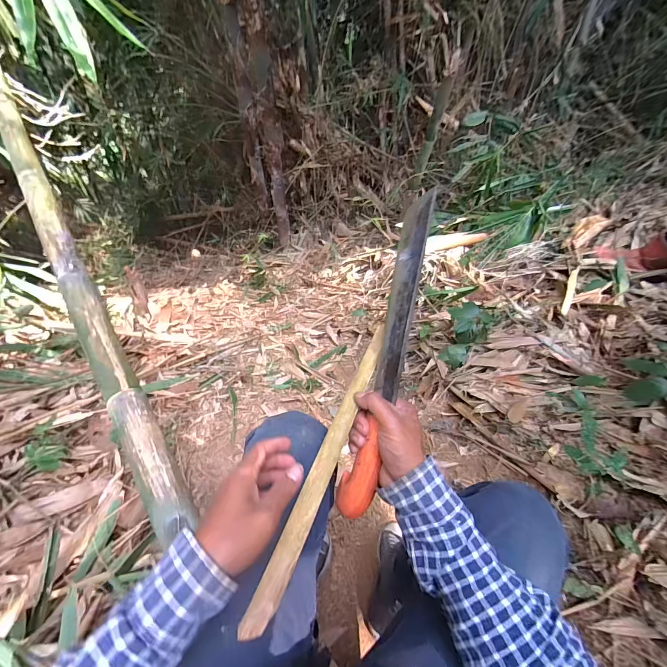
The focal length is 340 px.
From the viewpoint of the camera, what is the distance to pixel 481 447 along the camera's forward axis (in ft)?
3.170

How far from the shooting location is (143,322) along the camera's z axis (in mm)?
1921

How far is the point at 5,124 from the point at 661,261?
102.23 inches

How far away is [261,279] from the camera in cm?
285.9

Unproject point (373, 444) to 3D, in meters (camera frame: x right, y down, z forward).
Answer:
(0.044, 0.125, 0.386)

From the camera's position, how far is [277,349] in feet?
6.316

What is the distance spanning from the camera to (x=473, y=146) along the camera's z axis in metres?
2.213

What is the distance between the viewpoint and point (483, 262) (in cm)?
175.1

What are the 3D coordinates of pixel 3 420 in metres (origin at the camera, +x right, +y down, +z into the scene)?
(-1.095, 0.287, 1.138)

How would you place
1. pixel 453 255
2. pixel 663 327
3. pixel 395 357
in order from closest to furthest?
pixel 395 357 < pixel 663 327 < pixel 453 255

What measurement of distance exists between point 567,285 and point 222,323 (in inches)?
81.02

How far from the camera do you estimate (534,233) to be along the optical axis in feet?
5.692

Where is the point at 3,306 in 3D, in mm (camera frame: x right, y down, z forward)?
(-1506, -126, 1569)

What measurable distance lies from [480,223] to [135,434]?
75.08 inches

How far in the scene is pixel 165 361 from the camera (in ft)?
4.856

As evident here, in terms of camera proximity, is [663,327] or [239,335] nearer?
[663,327]

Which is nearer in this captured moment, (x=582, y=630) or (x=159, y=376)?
(x=582, y=630)

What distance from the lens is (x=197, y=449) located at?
1124 millimetres

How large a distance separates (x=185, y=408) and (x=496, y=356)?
115.9 centimetres

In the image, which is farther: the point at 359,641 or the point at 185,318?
the point at 185,318

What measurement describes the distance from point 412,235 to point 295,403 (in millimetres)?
1091

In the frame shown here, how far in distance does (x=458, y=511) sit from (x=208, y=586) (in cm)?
23.6

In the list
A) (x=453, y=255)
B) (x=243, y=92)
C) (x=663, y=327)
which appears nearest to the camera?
(x=663, y=327)
